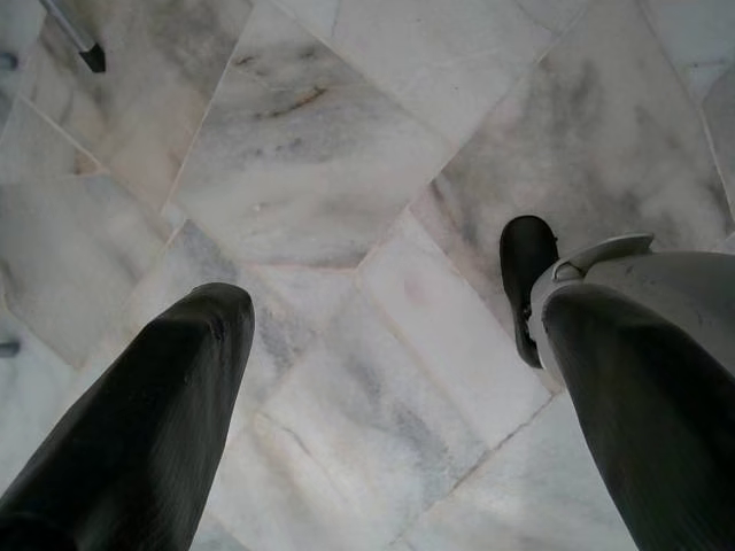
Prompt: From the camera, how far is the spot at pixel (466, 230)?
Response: about 0.605 m

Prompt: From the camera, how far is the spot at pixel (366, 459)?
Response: about 0.668 m

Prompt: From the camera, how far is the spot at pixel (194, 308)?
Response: about 0.082 m

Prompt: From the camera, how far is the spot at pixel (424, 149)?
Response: about 0.605 m

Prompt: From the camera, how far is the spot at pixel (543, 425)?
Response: about 0.612 m

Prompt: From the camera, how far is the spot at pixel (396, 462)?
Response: about 0.660 m

